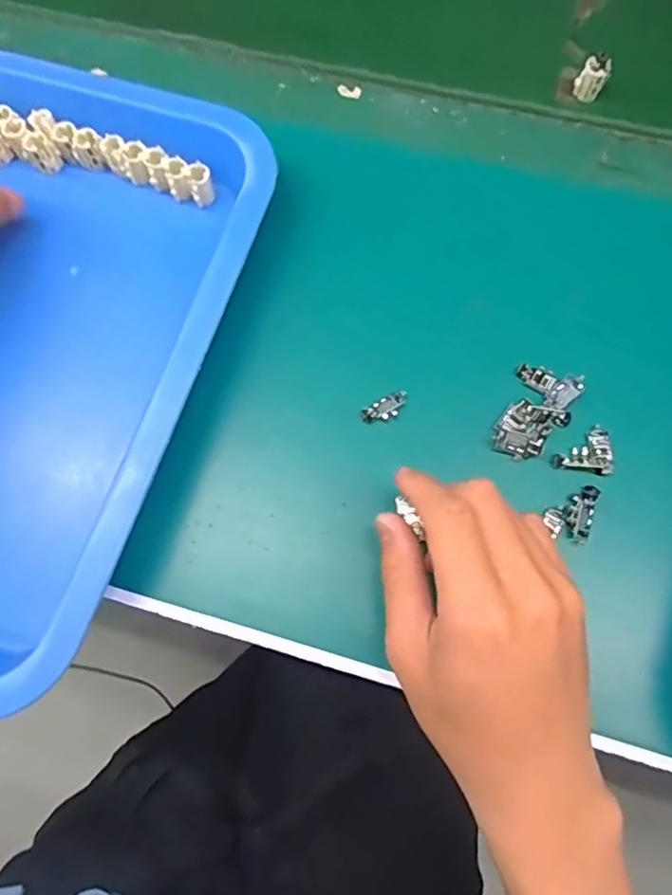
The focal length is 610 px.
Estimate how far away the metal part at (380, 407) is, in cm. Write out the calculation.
Opposite edges: (361, 419), (407, 395)
Actual size ≈ 2.8 cm
Size in the image = sqrt((407 - 361)^2 + (419 - 395)^2) = 52 px
Depth = focal length * actual size / size in the image = 610 * 2.8 / 52 = 32.8 cm
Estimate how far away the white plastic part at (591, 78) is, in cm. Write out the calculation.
Opposite edges: (606, 54), (577, 102)
Actual size ≈ 3.5 cm
Size in the image = sqrt((606 - 577)^2 + (102 - 54)^2) = 56 px
Depth = focal length * actual size / size in the image = 610 * 3.5 / 56 = 38.1 cm
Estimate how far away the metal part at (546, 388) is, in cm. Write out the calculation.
Opposite edges: (515, 374), (584, 389)
Actual size ≈ 3.8 cm
Size in the image = sqrt((584 - 515)^2 + (389 - 374)^2) = 71 px
Depth = focal length * actual size / size in the image = 610 * 3.8 / 71 = 32.6 cm
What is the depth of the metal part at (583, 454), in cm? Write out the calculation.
Opposite edges: (551, 459), (614, 459)
Actual size ≈ 3.3 cm
Size in the image = 614 - 551 = 63 px
Depth = focal length * actual size / size in the image = 610 * 3.3 / 63 = 32.0 cm
